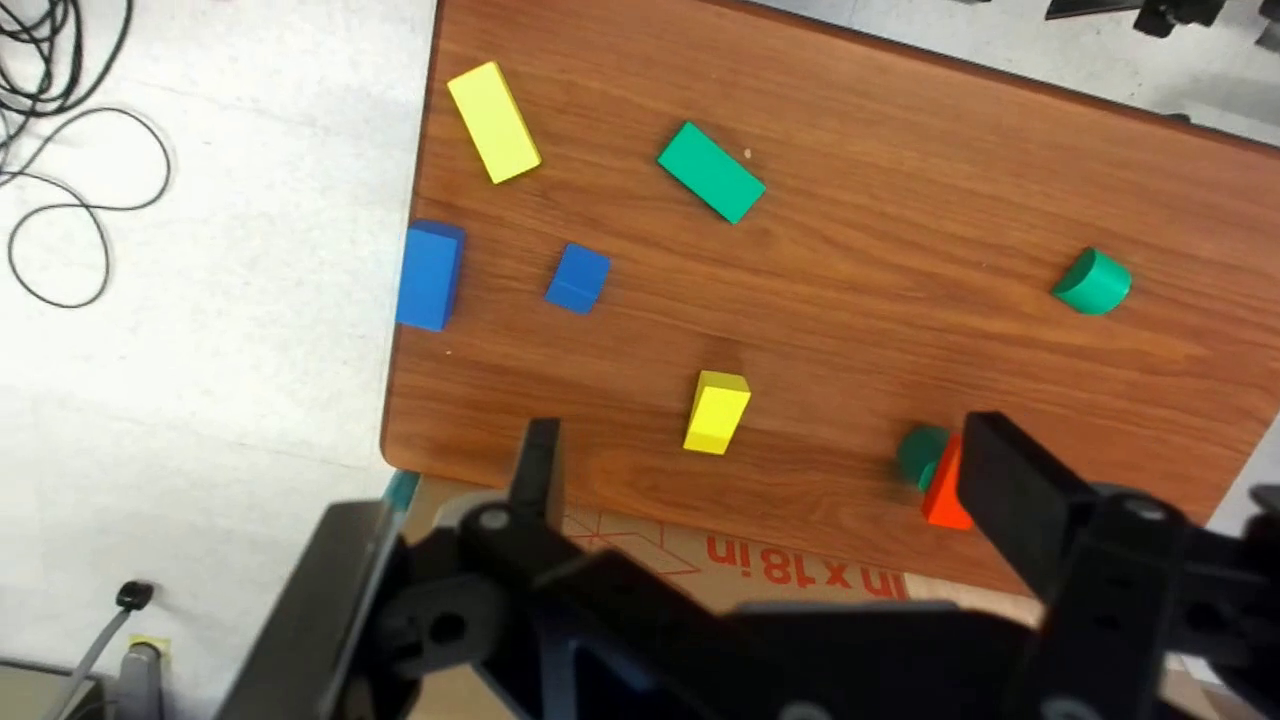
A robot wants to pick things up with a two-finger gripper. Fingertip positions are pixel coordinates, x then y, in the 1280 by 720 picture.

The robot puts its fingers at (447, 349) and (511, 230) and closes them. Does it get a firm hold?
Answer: No

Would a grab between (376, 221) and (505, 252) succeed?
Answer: Yes

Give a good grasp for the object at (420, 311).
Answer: [[393, 260], [478, 280]]

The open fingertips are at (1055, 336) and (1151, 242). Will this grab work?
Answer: Yes

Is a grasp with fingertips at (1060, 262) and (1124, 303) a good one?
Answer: Yes

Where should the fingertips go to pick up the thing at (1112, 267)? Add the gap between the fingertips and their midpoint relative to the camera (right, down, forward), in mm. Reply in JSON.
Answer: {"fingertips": [[1081, 343], [1103, 215]], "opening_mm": 82, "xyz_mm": [281, -49, 456]}

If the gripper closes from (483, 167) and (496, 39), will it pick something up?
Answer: No

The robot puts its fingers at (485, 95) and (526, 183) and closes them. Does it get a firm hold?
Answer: No

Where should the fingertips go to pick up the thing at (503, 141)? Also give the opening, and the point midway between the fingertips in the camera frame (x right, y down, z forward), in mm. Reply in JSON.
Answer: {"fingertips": [[458, 140], [539, 104]], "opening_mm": 52, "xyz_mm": [-81, -136, 419]}

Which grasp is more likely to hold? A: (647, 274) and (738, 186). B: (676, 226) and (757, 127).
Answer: B

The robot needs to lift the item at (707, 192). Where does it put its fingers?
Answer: [[682, 205], [737, 137]]

